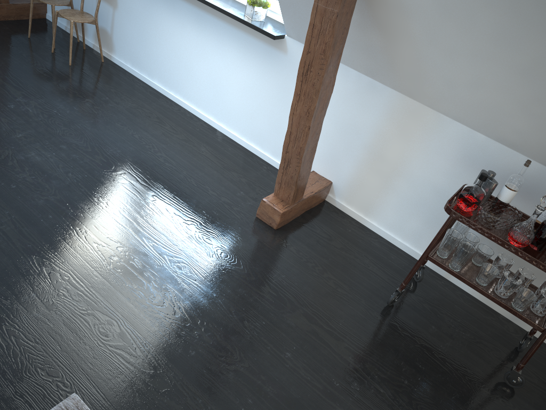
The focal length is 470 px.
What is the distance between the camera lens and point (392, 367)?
241 centimetres

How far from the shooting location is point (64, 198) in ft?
9.13

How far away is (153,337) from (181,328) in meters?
0.14

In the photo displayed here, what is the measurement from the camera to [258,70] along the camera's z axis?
348 centimetres

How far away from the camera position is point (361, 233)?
3.27 meters

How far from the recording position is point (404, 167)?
3.04 metres

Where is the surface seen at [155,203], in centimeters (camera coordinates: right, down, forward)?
(-73, -1, 296)

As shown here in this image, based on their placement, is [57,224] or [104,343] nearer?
[104,343]

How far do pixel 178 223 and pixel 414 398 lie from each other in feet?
5.29

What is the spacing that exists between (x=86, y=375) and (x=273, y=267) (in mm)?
1176

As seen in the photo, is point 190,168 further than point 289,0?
Yes

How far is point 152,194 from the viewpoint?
3.02m

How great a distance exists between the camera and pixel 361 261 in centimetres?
303

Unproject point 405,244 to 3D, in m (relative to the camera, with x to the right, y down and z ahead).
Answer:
(0.90, 0.27, 3.22)

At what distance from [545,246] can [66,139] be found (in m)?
2.98

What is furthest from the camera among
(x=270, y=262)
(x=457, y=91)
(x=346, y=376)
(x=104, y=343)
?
(x=270, y=262)

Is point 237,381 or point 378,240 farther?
point 378,240

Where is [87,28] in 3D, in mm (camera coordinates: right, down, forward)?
(-1774, -1692, 4527)

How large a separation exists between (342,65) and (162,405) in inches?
88.3

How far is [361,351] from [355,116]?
1504 mm

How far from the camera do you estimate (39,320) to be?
211cm

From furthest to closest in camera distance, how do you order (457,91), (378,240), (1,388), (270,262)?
(378,240) > (270,262) > (457,91) > (1,388)

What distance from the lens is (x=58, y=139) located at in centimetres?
324
